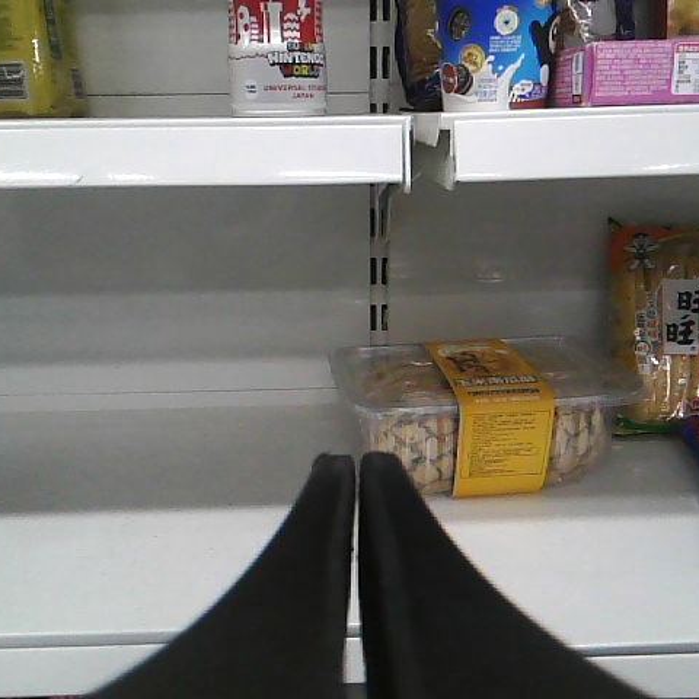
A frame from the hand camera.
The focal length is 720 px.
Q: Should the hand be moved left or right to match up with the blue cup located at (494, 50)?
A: Right.
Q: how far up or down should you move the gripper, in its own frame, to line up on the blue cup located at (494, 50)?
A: 2.7 inches up in the wrist view.
